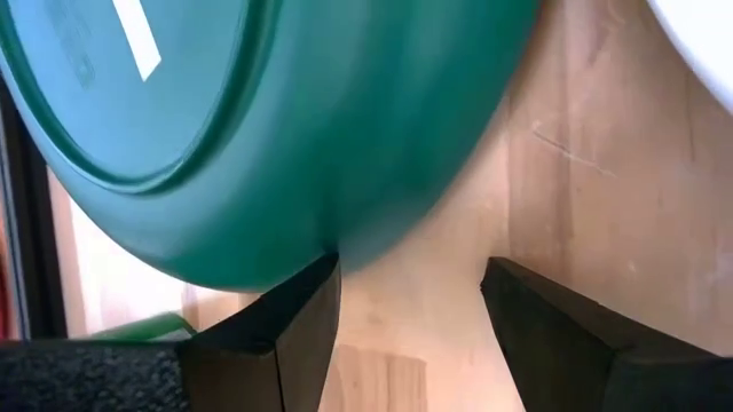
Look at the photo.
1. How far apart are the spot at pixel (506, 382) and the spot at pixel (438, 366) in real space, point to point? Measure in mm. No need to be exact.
22 millimetres.
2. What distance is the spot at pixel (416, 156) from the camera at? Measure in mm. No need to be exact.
95 millimetres.
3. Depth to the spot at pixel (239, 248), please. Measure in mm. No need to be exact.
113 millimetres.
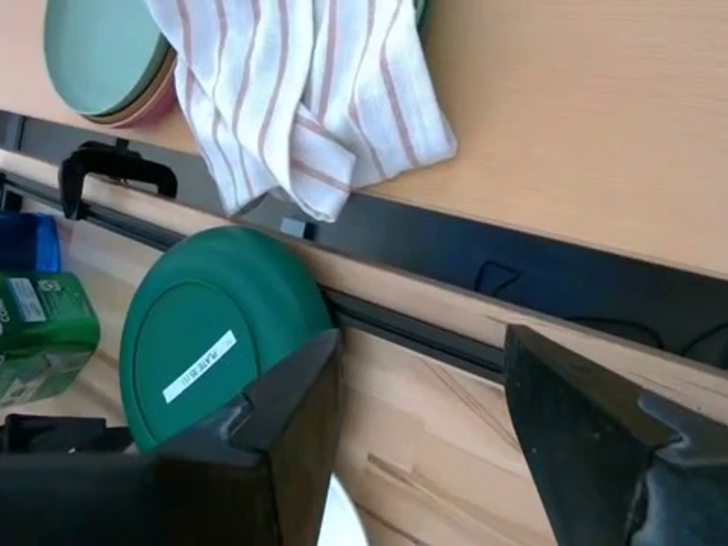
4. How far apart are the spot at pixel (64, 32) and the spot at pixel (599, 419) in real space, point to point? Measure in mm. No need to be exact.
649 millimetres.
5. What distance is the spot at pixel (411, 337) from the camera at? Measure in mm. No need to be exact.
367 millimetres.
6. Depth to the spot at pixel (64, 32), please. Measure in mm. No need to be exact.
533 millimetres.
